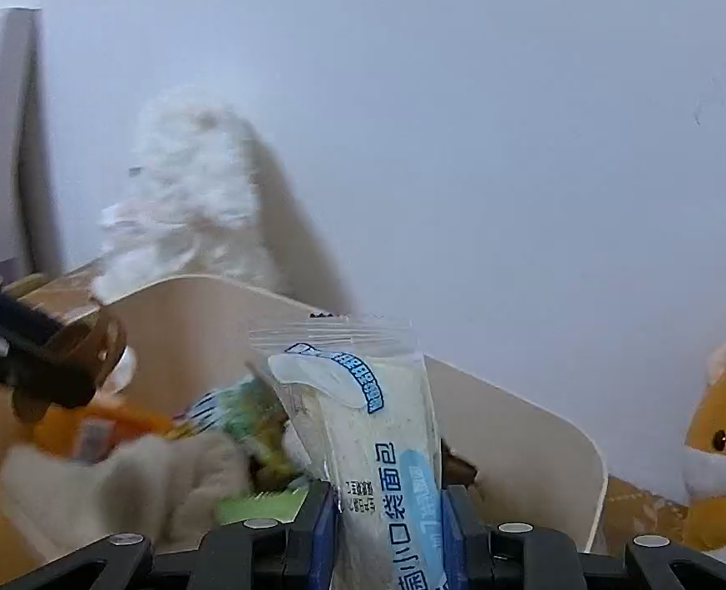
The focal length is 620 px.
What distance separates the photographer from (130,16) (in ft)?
1.63

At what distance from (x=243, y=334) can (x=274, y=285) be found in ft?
0.31

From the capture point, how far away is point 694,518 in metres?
0.30

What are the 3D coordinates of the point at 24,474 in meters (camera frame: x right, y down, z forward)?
(-0.158, 0.078, 0.246)

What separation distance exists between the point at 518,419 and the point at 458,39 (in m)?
0.23

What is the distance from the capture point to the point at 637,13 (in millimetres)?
301

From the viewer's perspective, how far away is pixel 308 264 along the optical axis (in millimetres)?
496

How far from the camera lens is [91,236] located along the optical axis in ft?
2.13

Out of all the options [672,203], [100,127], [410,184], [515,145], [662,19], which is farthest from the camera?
[100,127]

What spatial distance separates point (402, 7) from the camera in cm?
37.3

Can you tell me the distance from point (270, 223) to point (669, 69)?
32.4 cm

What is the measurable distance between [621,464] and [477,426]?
0.540ft

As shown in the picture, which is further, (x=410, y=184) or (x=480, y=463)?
(x=410, y=184)

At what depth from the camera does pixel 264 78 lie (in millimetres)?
449

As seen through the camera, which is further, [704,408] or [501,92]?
[501,92]

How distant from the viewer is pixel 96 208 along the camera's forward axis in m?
0.62

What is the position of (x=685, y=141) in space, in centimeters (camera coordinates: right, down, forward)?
(18.3, -9.3, 31.4)
